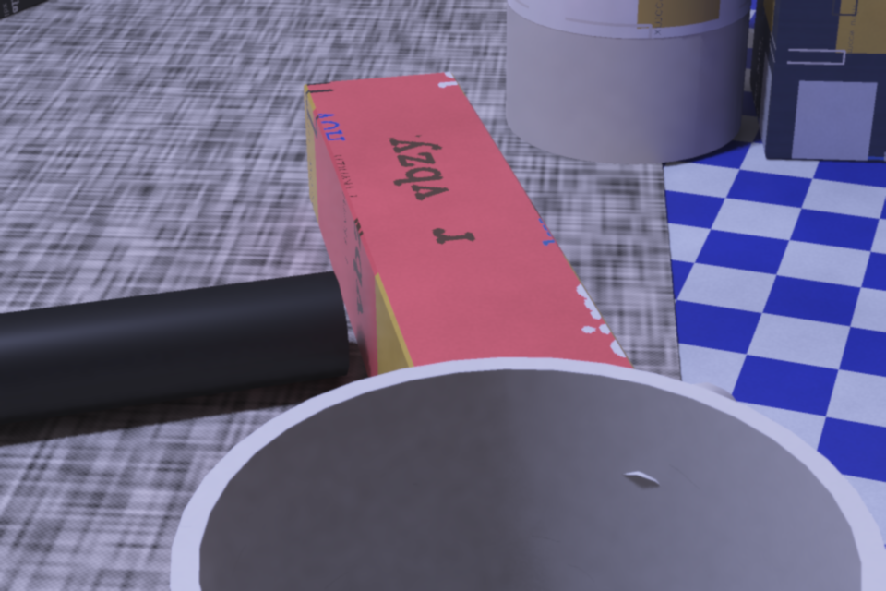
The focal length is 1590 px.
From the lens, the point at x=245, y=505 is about 18.8 cm away.
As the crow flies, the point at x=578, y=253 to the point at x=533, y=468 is 22.4 cm.
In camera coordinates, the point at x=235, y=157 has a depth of 49.1 cm.
